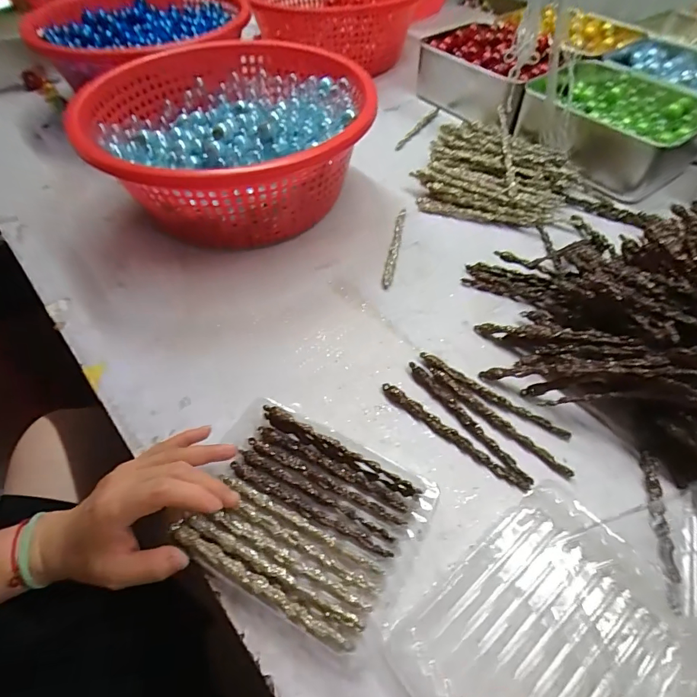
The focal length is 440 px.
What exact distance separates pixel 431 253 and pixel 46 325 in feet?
2.903

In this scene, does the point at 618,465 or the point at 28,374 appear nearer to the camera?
the point at 618,465

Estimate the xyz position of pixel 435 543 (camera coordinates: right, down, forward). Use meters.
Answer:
(0.069, 0.154, 0.343)

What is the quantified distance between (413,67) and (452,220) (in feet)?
1.856

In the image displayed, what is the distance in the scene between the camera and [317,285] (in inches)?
20.45

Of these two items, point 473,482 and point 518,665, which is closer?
point 518,665

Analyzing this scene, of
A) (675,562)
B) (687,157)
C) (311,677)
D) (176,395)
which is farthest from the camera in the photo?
(687,157)

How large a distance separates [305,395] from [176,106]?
0.510 m

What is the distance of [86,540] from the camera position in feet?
1.027

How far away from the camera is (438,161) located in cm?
61.0

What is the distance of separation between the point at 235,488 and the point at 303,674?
0.139m

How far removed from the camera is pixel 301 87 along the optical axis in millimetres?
635

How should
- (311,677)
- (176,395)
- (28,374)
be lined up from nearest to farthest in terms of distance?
(311,677)
(176,395)
(28,374)

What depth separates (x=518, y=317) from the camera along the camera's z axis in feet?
1.580

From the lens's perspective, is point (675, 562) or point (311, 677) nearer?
point (311, 677)

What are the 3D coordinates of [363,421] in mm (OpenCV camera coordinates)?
(14, 69, 414)

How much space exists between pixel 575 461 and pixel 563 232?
0.320m

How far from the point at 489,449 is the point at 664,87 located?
66.2 cm

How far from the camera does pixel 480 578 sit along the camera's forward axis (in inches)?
12.94

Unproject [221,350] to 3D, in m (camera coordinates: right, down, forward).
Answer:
(-0.137, 0.002, 0.473)

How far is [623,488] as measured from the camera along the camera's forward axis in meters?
0.370

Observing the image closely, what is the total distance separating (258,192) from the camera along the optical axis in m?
0.469

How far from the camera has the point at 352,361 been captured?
1.481 feet
